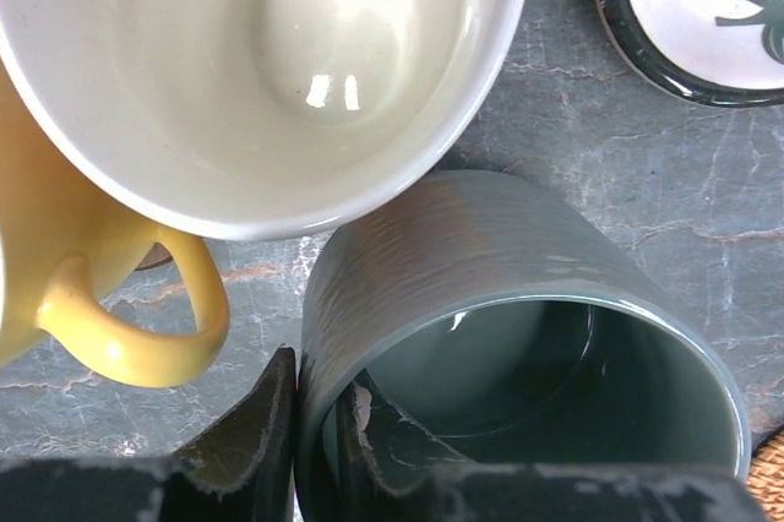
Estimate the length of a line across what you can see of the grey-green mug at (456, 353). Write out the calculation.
Physical size ~ 7.3 cm
Endpoints: (300, 387), (674, 306)
Apparent size = sqrt((674 - 300)**2 + (387 - 306)**2) = 383 px
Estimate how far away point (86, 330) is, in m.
0.110
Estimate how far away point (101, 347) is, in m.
0.110
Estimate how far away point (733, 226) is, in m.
0.173
